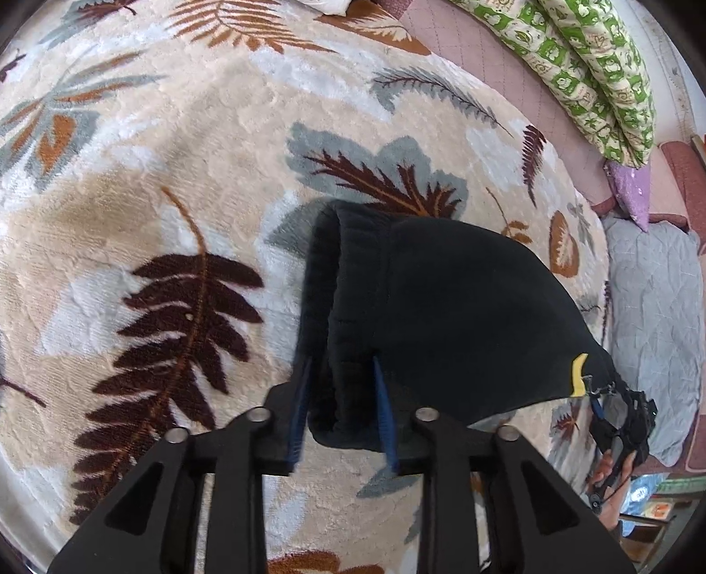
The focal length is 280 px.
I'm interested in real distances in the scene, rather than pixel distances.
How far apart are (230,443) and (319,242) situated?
3.92 inches

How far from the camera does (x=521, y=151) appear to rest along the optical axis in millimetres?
310

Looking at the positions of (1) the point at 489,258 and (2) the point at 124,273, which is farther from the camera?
(1) the point at 489,258

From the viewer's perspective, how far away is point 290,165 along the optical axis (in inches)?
5.64

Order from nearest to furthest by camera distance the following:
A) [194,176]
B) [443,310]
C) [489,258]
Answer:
[194,176], [443,310], [489,258]

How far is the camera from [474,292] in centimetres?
15.5

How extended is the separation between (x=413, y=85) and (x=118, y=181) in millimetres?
264

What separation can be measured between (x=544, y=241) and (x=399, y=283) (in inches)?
10.65

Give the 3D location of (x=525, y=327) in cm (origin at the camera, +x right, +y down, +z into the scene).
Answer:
(12.2, 2.8, 16.6)

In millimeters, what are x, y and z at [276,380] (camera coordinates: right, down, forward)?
(-35, 43, 119)

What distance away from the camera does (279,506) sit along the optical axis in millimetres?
104

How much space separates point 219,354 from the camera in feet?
0.355

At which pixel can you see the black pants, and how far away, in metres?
(445, 310), 0.143 metres

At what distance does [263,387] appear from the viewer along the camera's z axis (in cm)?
11.6

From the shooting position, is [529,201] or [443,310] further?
[529,201]

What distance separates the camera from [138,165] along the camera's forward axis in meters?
0.097

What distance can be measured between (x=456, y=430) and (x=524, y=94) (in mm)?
497

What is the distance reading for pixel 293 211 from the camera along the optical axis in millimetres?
140

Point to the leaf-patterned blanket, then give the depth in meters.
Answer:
(185, 144), 0.112 meters
